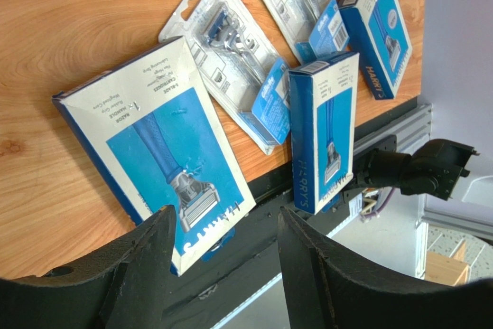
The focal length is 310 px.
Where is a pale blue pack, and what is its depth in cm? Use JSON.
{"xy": [372, 17], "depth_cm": 43.4}
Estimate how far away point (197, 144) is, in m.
0.29
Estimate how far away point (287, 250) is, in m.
0.12
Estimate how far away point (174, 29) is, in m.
0.28
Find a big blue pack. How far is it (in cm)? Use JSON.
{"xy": [138, 113], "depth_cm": 24.4}
